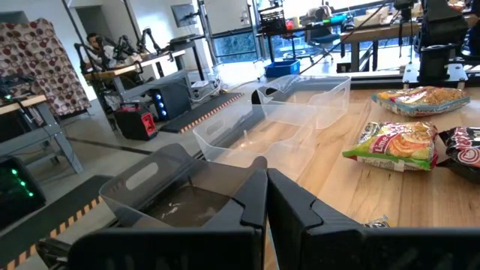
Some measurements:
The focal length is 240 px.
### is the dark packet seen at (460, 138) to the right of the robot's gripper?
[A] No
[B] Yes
[B]

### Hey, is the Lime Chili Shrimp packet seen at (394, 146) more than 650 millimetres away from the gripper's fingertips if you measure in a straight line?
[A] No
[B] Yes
[A]

